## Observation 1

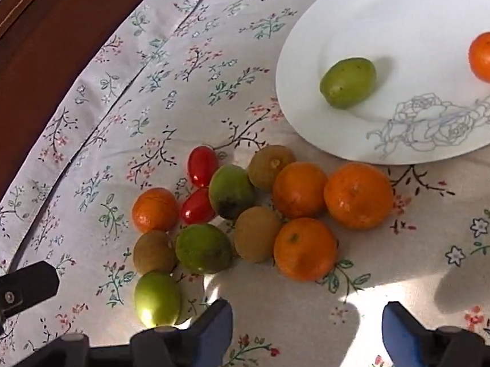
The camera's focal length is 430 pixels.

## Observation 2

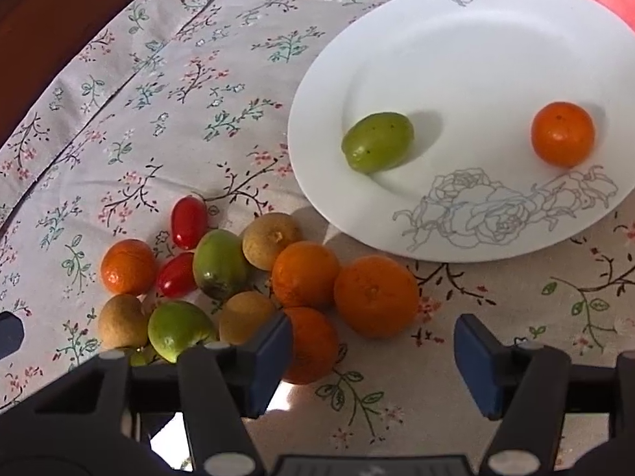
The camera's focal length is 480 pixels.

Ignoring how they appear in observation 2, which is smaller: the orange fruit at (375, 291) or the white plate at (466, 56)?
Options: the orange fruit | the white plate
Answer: the orange fruit
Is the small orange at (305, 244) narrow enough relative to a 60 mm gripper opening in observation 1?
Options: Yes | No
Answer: Yes
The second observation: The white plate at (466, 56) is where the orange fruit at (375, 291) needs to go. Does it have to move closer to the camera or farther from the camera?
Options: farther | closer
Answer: farther
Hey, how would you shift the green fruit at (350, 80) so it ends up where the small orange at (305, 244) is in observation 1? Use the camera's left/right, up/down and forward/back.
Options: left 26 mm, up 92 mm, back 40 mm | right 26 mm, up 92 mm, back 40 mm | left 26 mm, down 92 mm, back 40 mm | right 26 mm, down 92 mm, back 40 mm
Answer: left 26 mm, down 92 mm, back 40 mm
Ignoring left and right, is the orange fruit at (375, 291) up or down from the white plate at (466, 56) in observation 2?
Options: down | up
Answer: down
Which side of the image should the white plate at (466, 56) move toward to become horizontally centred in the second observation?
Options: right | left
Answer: left
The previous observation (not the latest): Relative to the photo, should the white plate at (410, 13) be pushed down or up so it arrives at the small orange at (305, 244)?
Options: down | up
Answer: down
